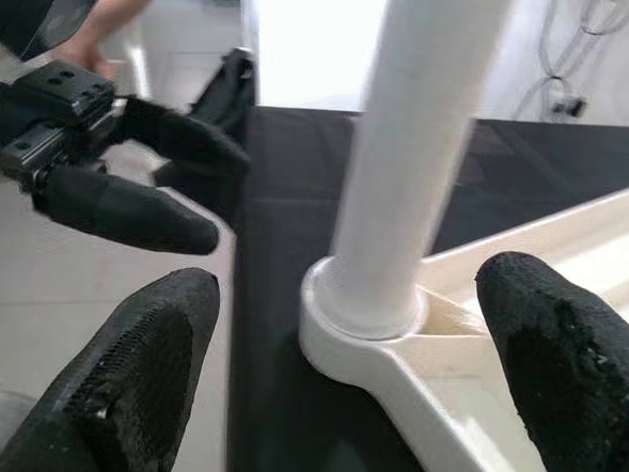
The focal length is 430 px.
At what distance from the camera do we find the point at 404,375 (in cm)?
17.7

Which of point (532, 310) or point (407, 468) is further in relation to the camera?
point (407, 468)

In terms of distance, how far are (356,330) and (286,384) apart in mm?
46

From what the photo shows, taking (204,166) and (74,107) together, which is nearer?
(74,107)

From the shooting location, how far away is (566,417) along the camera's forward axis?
7.0cm

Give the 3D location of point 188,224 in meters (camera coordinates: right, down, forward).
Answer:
(-0.055, -0.005, 0.190)

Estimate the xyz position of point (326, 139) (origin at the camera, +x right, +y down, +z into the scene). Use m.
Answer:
(0.010, -0.085, 0.384)

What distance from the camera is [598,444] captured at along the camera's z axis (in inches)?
2.48

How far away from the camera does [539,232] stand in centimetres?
26.9

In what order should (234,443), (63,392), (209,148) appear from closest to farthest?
(63,392) → (234,443) → (209,148)

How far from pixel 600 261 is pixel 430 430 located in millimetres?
188

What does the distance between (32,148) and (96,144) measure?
0.039 meters

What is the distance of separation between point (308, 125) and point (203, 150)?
5.96 inches

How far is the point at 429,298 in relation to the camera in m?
0.207

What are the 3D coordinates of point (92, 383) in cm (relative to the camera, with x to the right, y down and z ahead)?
(-3.1, 2.1, 6.0)

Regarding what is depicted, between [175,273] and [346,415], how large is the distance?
13.6cm

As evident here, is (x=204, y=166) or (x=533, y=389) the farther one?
(x=204, y=166)

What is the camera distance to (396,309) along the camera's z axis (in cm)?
18.5

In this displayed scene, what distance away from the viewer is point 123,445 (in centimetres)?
6.1

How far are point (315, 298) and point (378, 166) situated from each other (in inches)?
2.99

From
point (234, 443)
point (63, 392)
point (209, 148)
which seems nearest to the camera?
point (63, 392)

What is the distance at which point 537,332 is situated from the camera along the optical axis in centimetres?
7.6

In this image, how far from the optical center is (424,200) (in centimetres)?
15.2
